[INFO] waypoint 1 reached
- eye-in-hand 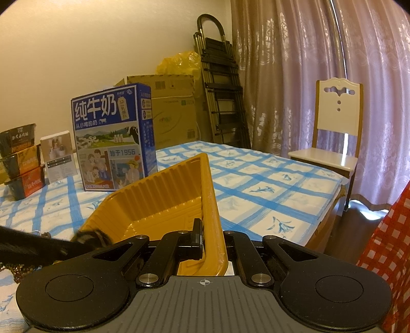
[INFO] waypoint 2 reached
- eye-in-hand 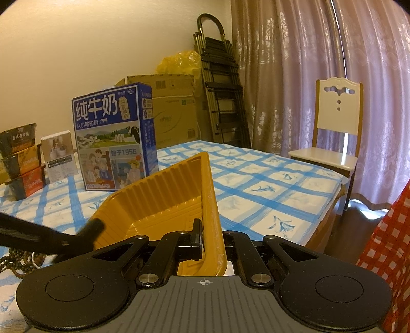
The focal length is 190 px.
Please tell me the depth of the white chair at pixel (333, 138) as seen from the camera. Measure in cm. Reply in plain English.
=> I'd say 118.8 centimetres.
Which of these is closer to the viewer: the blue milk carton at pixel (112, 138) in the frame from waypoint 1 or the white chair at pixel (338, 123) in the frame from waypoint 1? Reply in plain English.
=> The nearer one is the blue milk carton.
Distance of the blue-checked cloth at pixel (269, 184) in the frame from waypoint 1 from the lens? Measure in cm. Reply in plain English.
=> Estimated at 49.0 centimetres.
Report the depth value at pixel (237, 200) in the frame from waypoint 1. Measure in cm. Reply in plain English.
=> Close to 42.3 centimetres.
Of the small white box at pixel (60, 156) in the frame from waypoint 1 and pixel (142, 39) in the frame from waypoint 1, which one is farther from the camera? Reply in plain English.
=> That's pixel (142, 39) in the frame from waypoint 1.
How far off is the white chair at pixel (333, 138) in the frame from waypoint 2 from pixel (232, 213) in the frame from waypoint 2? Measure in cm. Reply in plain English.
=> Around 127.8 centimetres, point to point.
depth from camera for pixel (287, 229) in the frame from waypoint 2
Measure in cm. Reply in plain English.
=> Roughly 30.2 centimetres.
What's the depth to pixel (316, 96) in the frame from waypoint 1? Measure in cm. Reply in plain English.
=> 114.1 centimetres, roughly.
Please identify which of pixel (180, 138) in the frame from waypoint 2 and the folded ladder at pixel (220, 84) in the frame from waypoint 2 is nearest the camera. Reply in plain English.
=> Pixel (180, 138) in the frame from waypoint 2 is in front.
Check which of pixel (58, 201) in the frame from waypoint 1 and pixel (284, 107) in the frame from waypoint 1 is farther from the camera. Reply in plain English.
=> Pixel (284, 107) in the frame from waypoint 1 is the farther one.
